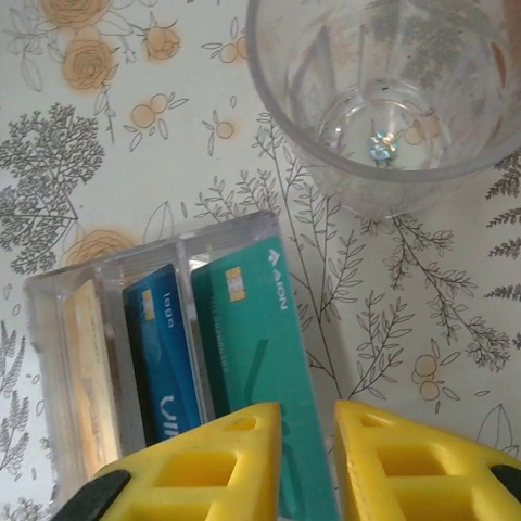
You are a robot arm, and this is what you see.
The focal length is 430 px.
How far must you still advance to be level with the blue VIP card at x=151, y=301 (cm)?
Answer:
about 6.2cm
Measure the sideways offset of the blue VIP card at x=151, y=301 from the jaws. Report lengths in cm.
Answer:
left by 5.5cm
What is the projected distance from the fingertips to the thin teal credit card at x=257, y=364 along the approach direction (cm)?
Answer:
about 3.8cm
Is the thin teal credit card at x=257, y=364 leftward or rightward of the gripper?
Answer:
left
